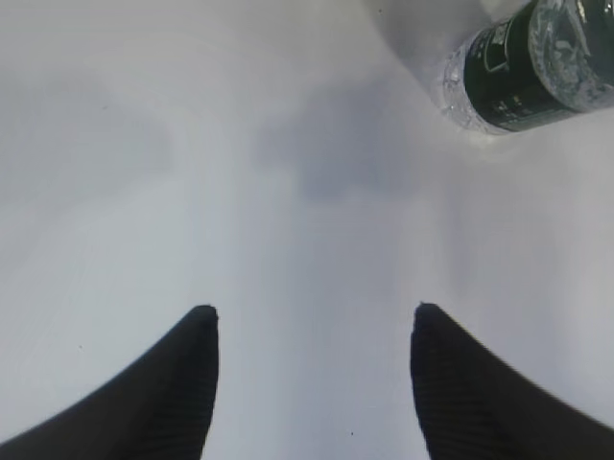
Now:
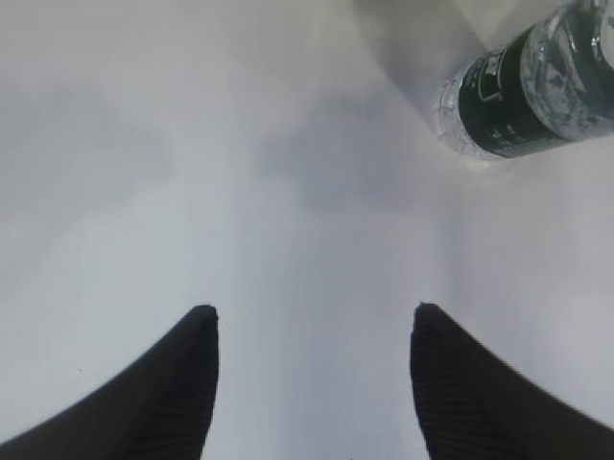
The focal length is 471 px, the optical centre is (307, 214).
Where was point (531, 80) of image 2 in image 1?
[540, 48]
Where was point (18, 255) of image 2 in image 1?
[19, 233]
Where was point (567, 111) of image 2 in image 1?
[576, 81]
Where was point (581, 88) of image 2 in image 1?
[591, 57]
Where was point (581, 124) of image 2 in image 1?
[591, 93]
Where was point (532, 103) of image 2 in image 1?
[540, 73]
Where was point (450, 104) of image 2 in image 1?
[455, 77]
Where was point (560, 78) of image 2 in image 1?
[569, 47]
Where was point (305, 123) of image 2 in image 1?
[307, 97]
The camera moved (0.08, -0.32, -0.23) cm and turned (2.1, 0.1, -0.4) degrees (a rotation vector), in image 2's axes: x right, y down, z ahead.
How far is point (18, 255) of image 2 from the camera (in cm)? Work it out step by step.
In image 1: (19, 233)
Lens distortion: small
With the camera's turn undone = (19, 233) rotated by (-2.1, -0.1, 0.4) degrees = (17, 248)
Disparity in y = 248 − 255 = -7 px, too small to triangulate
Depth by eye ≈ 23.0 cm
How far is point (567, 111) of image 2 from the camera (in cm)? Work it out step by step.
In image 1: (576, 81)
Lens distortion: small
With the camera's turn undone = (576, 81) rotated by (-2.1, -0.1, 0.4) degrees = (573, 101)
Disparity in y = 101 − 111 = -10 px
Pixels from centre = 101 − 214 = -113 px
Depth = (focal length × move down − pixels from centre × move ahead) / disparity = (471 × (-0.32) − (-113) × (-0.23)) / (-10) = (-150.72 − 25.99) / (-10) = -176.71 / (-10) = 17.7 cm
